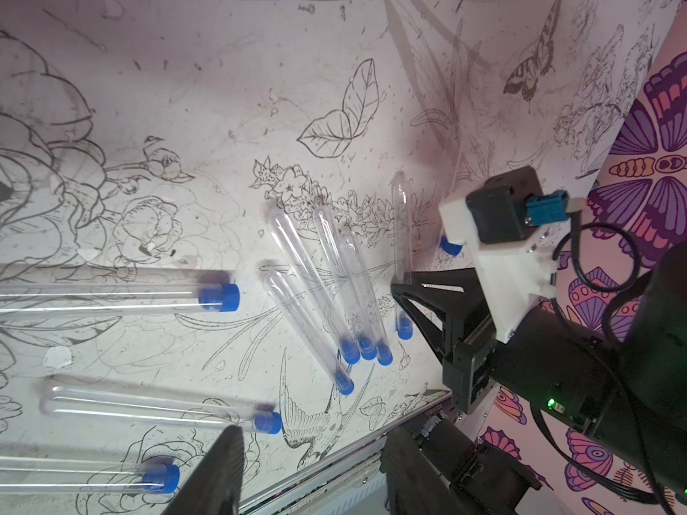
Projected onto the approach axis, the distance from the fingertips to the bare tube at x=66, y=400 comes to 5.3 centimetres.
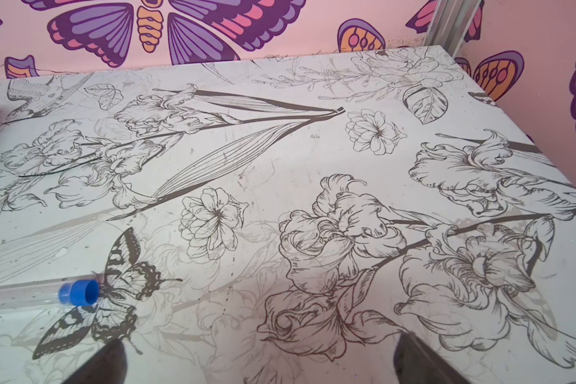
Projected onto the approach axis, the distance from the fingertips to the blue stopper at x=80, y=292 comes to 7.1 centimetres.
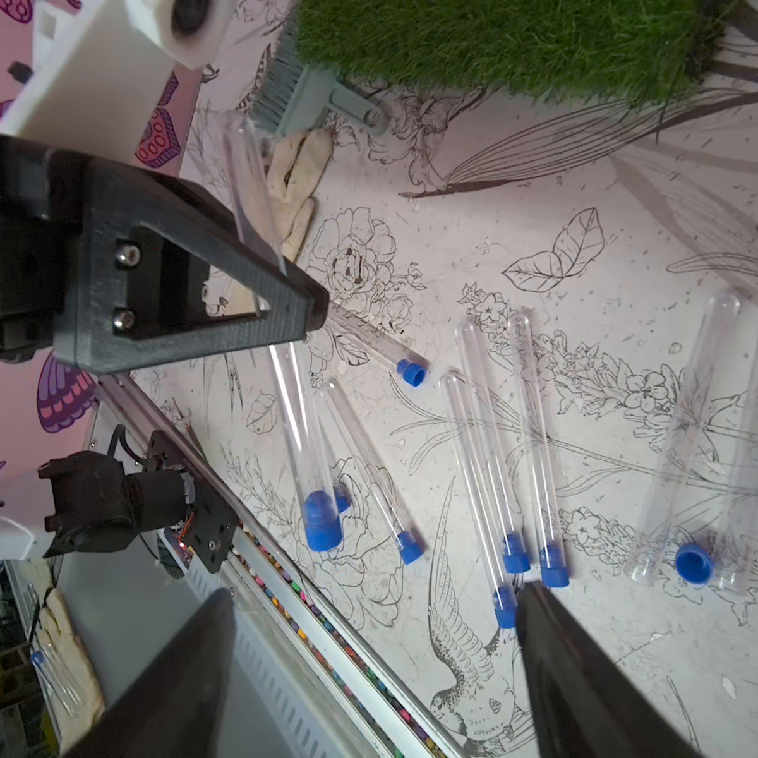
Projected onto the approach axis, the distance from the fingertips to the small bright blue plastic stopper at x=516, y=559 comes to 13.0 centimetres.
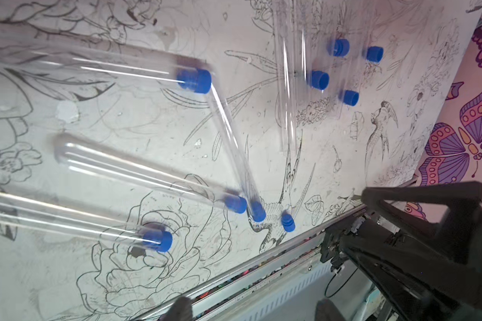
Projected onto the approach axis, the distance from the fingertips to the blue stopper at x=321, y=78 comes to 19.2 centimetres.
